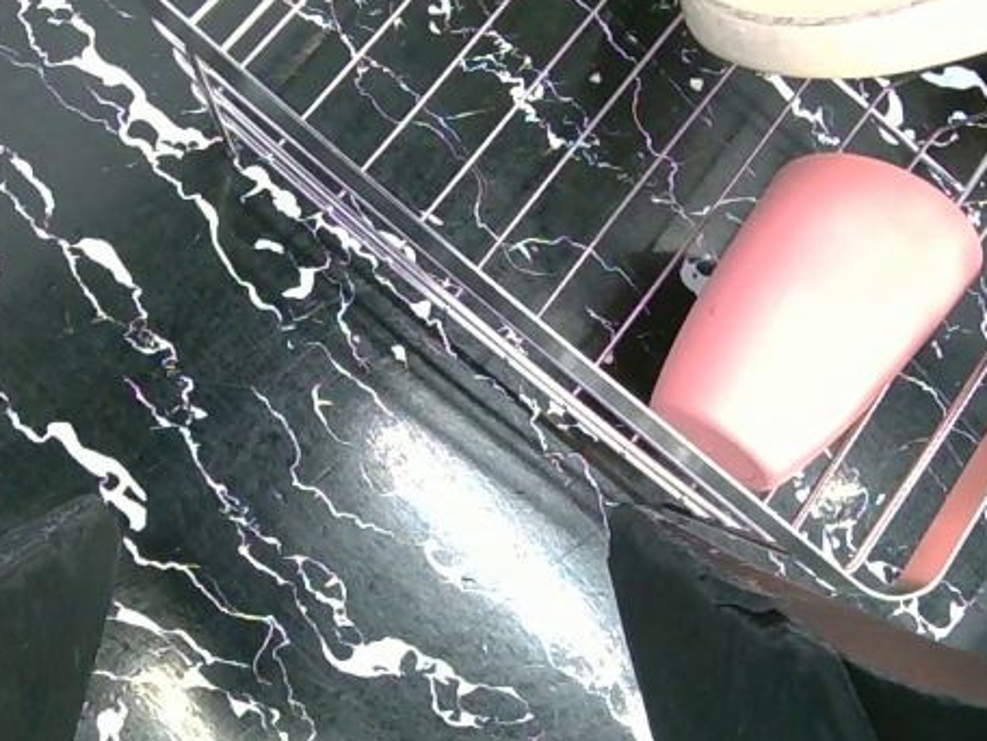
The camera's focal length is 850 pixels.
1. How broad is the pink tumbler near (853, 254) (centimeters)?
7.0 cm
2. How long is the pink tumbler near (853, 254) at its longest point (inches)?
4.4 in
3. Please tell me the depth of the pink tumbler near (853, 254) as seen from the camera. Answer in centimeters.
27.7 cm
